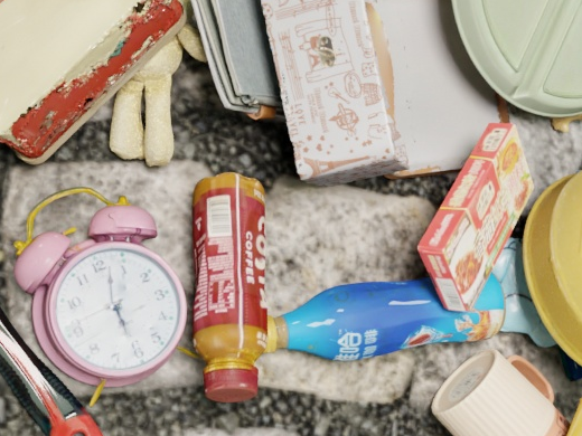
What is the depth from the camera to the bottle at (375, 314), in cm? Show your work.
Edges: (275, 330), (504, 307)
Actual size across the view ≈ 19.3 cm
Apparent size = √((504 - 275)² + (330 - 307)²) = 230 px
Focal length ≈ 1030 px
Distance = focal length × actual size / apparent size = 1030 × 19.3 / 230 = 86.4 cm
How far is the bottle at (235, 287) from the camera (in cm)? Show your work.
Edges: (230, 171), (228, 402)
Actual size across the view ≈ 17.9 cm
Apparent size = √((230 - 228)² + (402 - 171)²) = 231 px
Distance = focal length × actual size / apparent size = 1030 × 17.9 / 231 = 79.8 cm
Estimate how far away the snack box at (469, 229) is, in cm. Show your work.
Edges: (518, 133), (437, 293)
Actual size across the view ≈ 14.9 cm
Apparent size = √((518 - 437)² + (293 - 133)²) = 179 px
Distance = focal length × actual size / apparent size = 1030 × 14.9 / 179 = 85.7 cm
